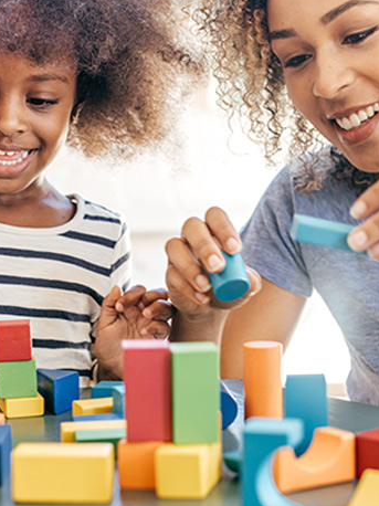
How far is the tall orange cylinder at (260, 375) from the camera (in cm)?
75.6
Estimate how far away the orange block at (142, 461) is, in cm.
62.9
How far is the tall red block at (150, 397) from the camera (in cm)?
62.6
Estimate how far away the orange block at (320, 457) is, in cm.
64.7
